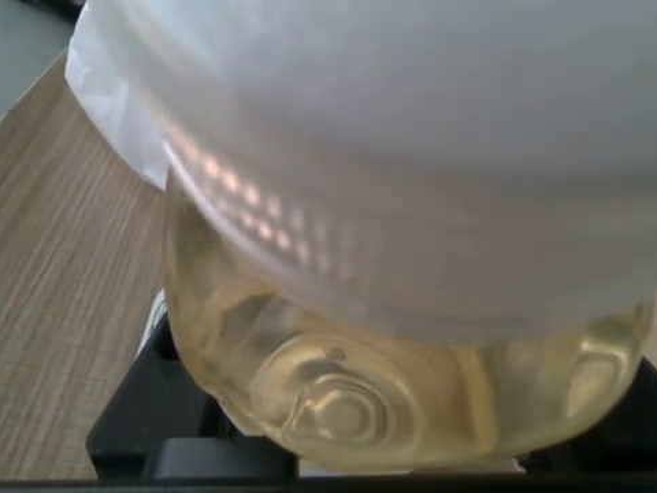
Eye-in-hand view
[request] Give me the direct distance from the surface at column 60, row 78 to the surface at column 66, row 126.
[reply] Approx. 5.0 centimetres
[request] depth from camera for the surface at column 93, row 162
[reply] Approx. 26.4 centimetres
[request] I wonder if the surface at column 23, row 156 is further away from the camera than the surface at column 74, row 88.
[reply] No
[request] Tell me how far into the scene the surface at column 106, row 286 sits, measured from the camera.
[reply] Approx. 21.7 centimetres
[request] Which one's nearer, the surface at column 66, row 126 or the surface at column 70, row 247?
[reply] The surface at column 70, row 247
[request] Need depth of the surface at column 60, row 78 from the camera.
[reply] Approx. 29.6 centimetres
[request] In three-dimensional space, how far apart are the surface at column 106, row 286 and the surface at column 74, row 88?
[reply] Approx. 15.3 centimetres
